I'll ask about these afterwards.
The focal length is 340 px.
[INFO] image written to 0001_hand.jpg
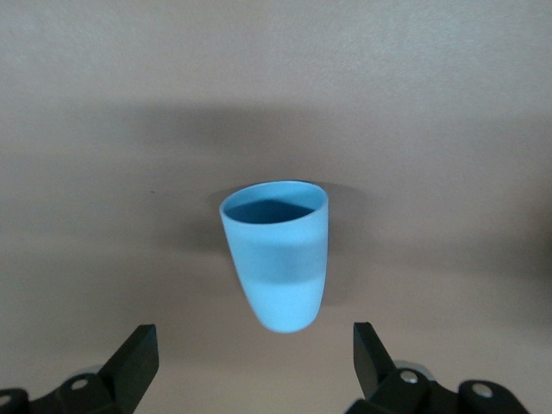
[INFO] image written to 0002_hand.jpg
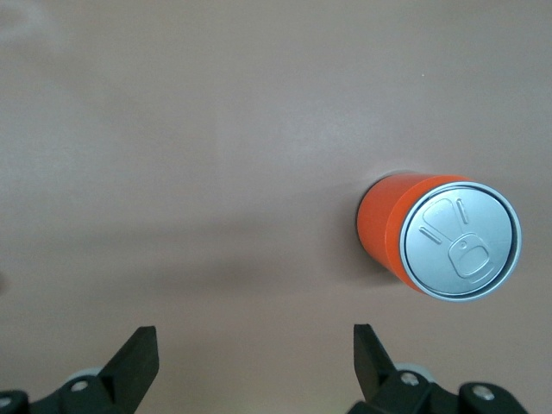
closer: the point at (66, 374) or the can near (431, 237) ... The can near (431, 237)
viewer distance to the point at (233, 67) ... 61 cm
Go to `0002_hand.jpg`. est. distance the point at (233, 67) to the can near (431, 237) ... 45 cm
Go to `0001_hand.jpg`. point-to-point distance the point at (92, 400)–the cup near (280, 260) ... 15 cm
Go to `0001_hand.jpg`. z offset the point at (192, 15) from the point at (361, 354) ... 11 cm
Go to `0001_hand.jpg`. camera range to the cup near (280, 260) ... 23 cm
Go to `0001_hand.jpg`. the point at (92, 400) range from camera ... 9 cm
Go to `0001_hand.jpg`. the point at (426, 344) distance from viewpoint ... 32 cm
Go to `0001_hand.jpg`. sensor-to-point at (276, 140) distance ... 27 cm
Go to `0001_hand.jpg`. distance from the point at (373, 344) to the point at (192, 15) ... 25 cm
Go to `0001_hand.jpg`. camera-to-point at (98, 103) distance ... 27 cm
